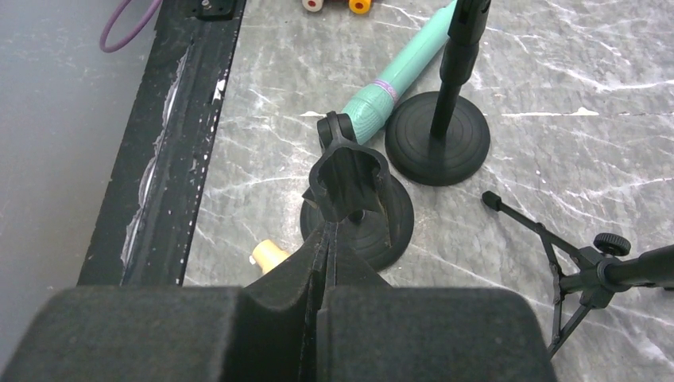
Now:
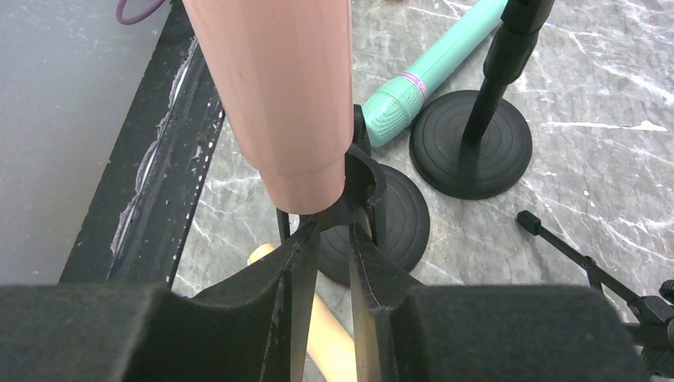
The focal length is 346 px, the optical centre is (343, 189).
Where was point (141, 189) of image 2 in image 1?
[144, 203]
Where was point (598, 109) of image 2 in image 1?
[543, 100]
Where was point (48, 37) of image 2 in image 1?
[38, 68]
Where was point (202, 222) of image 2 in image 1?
[204, 227]
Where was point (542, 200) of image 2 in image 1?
[502, 181]
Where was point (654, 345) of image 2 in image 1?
[589, 285]
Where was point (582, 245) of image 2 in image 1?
[538, 216]
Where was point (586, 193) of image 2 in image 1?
[538, 172]
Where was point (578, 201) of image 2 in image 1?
[531, 180]
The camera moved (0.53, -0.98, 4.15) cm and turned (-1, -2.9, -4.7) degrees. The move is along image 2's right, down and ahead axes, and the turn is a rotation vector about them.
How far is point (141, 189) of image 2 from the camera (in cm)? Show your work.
Same point in image 1: (144, 203)
Lens distortion: small
With the camera's turn undone = (144, 203) rotated by (1, 2.9, 4.7) degrees = (166, 181)
Parallax in x = 166 − 141 = 25 px
Pixels from centre = 166 − 343 = -177 px
Depth = (focal length × move right − pixels from centre × move ahead) ÷ parallax = (346 × 0.53 − (-177) × 4.15) ÷ 25 = (183.38 − (-734.55)) ÷ 25 = 917.93 ÷ 25 = 36.7 cm
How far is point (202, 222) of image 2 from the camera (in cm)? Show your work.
Same point in image 1: (204, 227)
Lens distortion: small
With the camera's turn undone = (204, 227) rotated by (1, 2.9, 4.7) degrees = (222, 210)
Parallax in x = 222 − 202 = 20 px
Pixels from centre = 222 − 343 = -121 px
Depth = (focal length × move right − pixels from centre × move ahead) ÷ parallax = (346 × 0.53 − (-121) × 4.15) ÷ 20 = (183.38 − (-502.15)) ÷ 20 = 685.53 ÷ 20 = 34.3 cm
